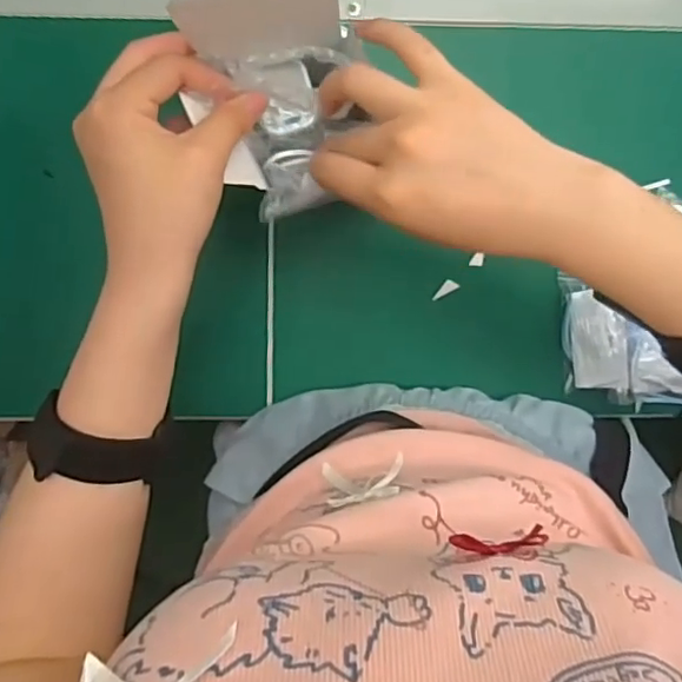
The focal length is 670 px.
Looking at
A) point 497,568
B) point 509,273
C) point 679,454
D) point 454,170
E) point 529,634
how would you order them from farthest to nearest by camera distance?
point 679,454 > point 509,273 > point 454,170 > point 497,568 > point 529,634

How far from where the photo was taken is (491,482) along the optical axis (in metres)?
0.32

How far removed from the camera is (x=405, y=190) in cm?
27.0

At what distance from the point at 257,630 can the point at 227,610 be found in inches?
0.52

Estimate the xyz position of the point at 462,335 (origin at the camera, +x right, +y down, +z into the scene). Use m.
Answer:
(0.096, -0.008, 0.515)

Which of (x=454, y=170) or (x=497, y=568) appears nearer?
(x=497, y=568)

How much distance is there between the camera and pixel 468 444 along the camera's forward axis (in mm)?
368

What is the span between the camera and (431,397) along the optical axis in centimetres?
44.9

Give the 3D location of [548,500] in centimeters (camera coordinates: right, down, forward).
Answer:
(10.2, 7.3, 33.4)

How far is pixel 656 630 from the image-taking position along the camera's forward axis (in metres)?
0.21

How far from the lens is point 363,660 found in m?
0.20

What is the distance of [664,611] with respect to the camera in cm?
21.7

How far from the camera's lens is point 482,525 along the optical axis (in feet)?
1.00

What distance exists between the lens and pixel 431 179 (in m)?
0.27

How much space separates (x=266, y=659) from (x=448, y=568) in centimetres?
6.4

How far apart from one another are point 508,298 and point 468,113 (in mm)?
251

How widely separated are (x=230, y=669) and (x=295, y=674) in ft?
0.06

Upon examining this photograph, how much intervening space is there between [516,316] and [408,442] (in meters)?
0.18

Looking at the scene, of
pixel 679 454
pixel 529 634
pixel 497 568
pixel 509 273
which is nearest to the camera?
pixel 529 634

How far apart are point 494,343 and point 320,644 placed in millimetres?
337

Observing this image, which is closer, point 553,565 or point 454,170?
point 553,565

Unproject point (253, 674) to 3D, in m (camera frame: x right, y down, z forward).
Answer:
(-0.023, 0.090, 0.206)
